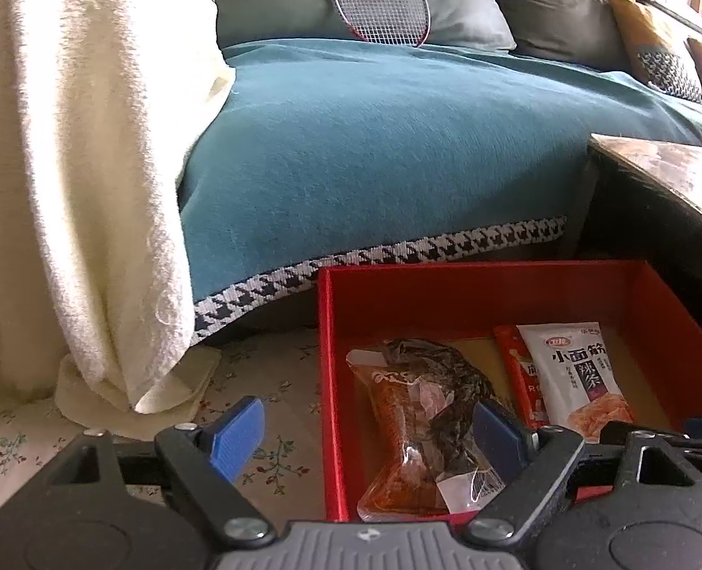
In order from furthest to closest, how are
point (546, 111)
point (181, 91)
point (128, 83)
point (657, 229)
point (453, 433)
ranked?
point (546, 111) → point (657, 229) → point (181, 91) → point (453, 433) → point (128, 83)

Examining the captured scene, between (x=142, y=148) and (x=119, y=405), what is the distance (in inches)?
6.80

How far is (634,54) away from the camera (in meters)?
0.906

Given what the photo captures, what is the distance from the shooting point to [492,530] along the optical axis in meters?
0.057

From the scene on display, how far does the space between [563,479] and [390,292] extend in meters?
0.234

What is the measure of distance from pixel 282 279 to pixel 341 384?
0.268ft

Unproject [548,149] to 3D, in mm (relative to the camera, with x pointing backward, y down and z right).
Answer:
(-329, -122, 173)

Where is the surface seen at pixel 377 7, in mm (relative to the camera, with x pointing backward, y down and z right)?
(-677, -535, 44)

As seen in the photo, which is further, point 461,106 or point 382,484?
point 461,106

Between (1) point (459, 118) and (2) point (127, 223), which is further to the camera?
(1) point (459, 118)

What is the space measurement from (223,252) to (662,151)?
1.459 ft

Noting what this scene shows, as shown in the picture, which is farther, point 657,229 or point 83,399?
point 657,229

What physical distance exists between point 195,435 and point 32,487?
1.81 inches

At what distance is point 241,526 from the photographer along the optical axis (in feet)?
0.193

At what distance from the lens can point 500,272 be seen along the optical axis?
0.301 metres

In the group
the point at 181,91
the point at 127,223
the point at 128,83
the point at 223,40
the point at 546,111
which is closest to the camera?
the point at 128,83

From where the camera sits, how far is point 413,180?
0.289m

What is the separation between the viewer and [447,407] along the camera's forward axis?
246 mm

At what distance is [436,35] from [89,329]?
834 millimetres

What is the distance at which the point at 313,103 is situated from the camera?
0.308 meters

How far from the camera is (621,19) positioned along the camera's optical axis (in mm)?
891

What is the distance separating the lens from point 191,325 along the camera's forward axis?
22.9cm

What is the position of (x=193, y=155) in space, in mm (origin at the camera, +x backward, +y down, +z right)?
(-295, -100, -121)
